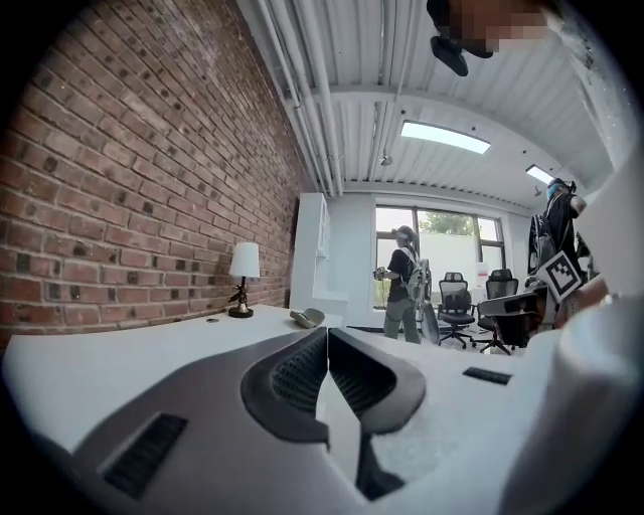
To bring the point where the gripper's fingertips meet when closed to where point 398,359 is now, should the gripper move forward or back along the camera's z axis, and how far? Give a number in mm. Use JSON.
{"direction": "back", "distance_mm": 48}

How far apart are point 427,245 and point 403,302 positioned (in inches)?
86.12

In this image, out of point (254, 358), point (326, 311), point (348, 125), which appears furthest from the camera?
point (348, 125)

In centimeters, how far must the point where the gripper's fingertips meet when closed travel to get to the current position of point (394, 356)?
5.3

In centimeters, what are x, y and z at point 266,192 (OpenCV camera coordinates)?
(-44.0, -48.1, 106.9)

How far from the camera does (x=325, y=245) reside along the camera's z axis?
2.12m

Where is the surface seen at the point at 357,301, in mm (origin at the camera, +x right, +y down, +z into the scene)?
(586, 797, 2550)

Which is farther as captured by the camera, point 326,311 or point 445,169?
point 445,169

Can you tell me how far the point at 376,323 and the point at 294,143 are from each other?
2926mm

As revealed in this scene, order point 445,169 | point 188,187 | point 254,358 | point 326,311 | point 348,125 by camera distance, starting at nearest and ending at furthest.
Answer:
point 254,358 → point 188,187 → point 326,311 → point 348,125 → point 445,169

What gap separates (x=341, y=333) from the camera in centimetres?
9.7

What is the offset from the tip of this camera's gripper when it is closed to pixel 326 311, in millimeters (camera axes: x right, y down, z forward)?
(16, 490, 1318)

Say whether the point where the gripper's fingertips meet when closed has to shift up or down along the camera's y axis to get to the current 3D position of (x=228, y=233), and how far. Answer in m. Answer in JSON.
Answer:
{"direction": "up", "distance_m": 0.172}

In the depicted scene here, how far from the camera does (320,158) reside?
5.995 feet

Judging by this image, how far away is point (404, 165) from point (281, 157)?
2.13 metres

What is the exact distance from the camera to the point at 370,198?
2808mm

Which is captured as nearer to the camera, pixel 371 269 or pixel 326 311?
pixel 326 311

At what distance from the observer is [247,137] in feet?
2.45

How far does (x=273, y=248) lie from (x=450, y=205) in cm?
361.8

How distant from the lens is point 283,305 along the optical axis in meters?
1.49

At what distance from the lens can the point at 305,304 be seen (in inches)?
57.75

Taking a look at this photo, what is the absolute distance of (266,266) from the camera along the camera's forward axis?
1155 mm

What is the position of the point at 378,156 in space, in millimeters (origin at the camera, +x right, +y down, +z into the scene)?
(870, -1578, 2090)

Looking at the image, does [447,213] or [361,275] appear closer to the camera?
[361,275]

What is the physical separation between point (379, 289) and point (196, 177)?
285.7 centimetres

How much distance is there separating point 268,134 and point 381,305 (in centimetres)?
291.6

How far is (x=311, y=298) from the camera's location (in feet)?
4.82
